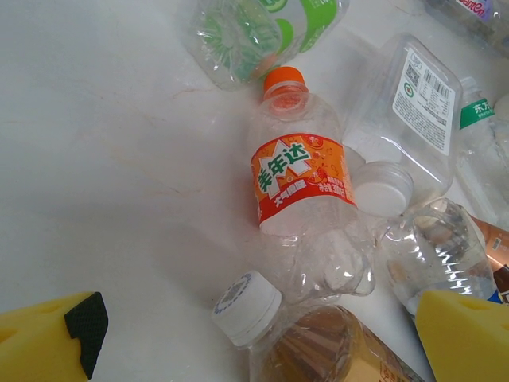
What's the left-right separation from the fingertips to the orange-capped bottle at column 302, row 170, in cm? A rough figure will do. Roughly 2 cm to the right for the orange-capped bottle at column 302, row 170.
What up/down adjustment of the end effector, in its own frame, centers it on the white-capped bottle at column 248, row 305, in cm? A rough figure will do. The gripper's vertical error to the white-capped bottle at column 248, row 305, expressed in its own frame, is 3 cm down.
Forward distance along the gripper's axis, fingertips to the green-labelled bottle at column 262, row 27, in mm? Approx. 140 mm.
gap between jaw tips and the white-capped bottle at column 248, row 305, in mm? It's 41 mm.
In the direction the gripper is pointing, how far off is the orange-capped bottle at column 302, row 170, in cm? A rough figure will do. 8 cm along the approach axis.
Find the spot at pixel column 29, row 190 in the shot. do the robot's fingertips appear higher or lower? The robot's fingertips are lower in the shot.
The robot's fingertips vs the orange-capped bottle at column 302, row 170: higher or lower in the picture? The robot's fingertips are lower in the picture.
